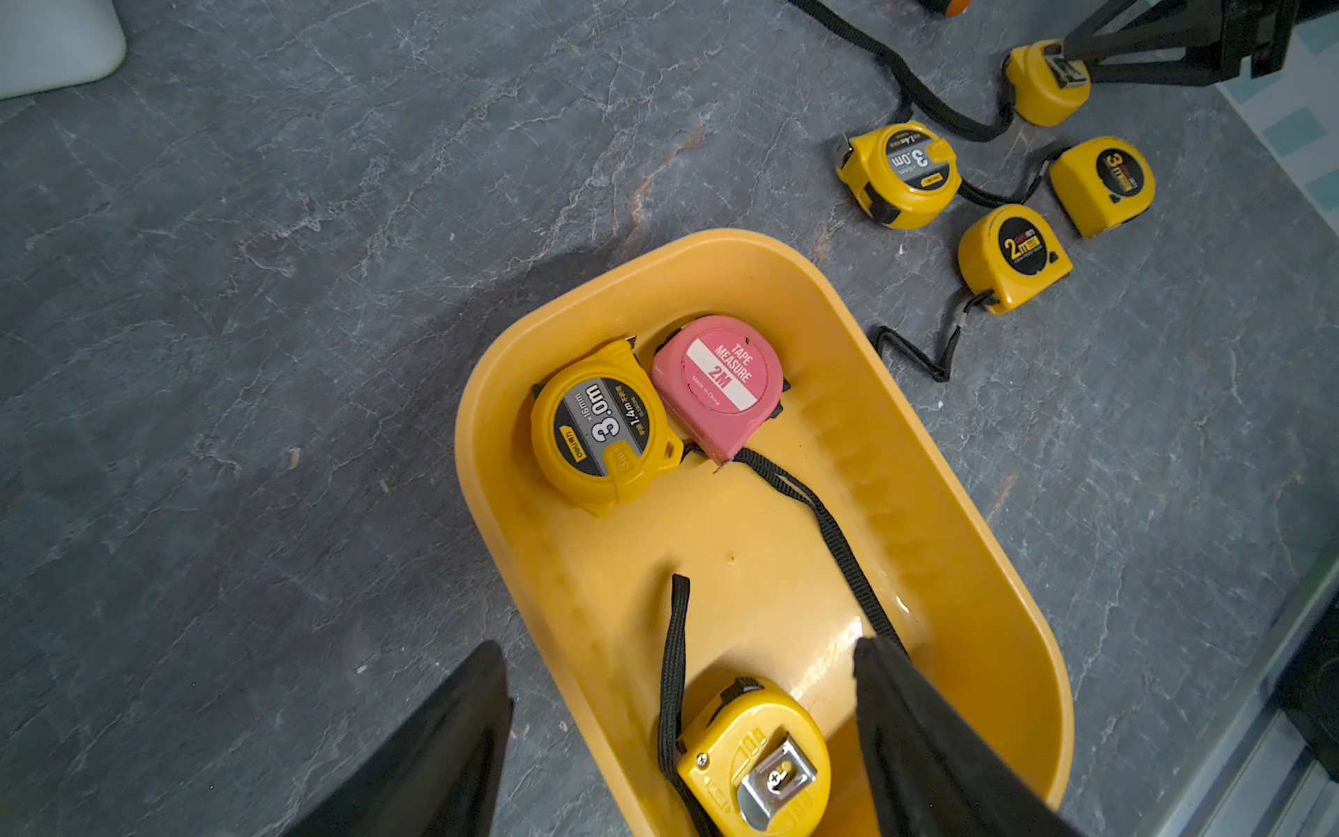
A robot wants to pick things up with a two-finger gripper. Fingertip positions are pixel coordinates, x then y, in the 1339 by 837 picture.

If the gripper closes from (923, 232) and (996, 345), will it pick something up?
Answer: No

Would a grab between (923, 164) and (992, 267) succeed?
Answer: No

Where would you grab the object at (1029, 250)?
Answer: [[956, 216], [1026, 322]]

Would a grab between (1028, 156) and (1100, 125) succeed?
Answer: No

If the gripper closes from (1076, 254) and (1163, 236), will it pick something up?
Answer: No

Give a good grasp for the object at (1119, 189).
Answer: [[1061, 138], [1126, 243]]

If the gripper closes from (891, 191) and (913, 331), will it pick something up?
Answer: No

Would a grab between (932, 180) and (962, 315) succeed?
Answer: No

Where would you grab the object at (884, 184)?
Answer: [[830, 135], [935, 238]]

